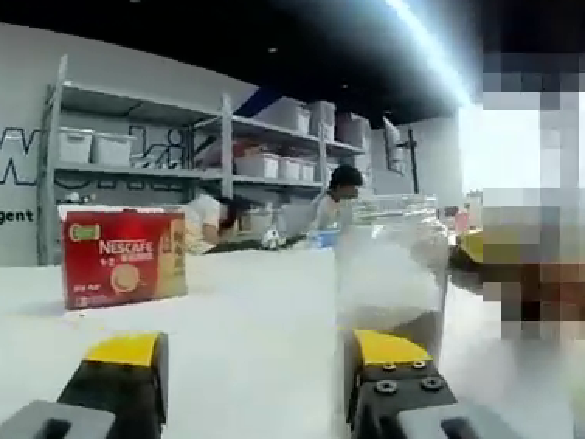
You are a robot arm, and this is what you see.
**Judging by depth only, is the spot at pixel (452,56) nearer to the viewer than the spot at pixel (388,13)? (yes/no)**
no

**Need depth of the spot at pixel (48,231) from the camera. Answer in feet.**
5.2 feet

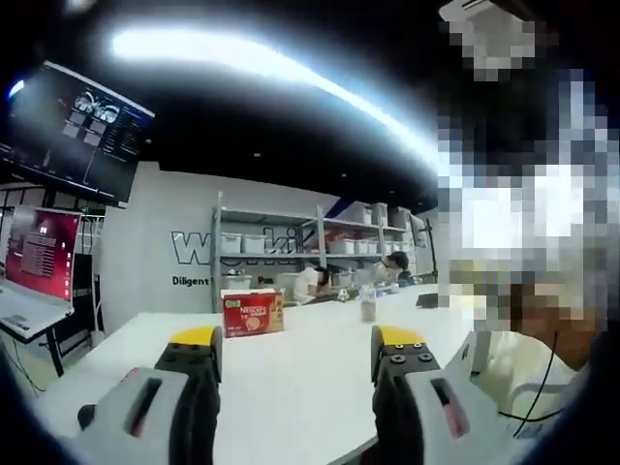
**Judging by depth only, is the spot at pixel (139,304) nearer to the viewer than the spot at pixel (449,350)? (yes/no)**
no

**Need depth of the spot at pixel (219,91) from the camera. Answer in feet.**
5.1 feet

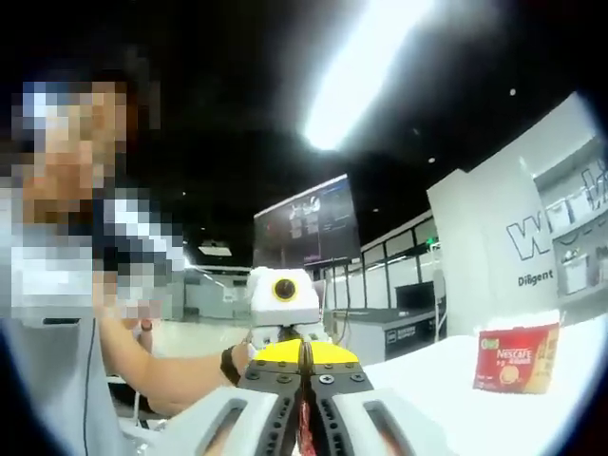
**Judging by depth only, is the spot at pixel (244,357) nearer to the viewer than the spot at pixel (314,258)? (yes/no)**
yes

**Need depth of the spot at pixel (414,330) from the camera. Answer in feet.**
7.0 feet

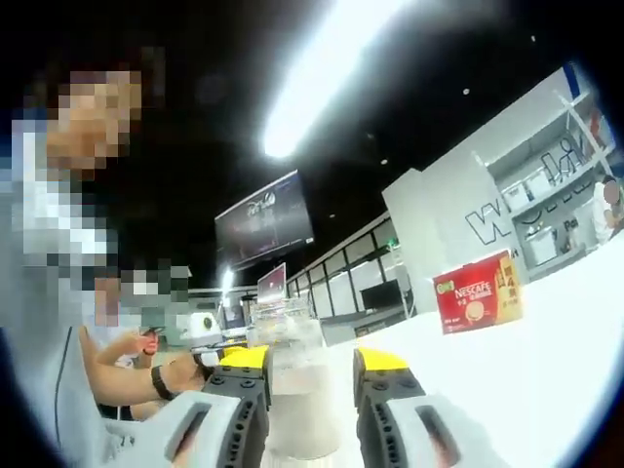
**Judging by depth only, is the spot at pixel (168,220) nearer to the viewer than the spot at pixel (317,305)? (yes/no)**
yes

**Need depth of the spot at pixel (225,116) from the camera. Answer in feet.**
5.0 feet

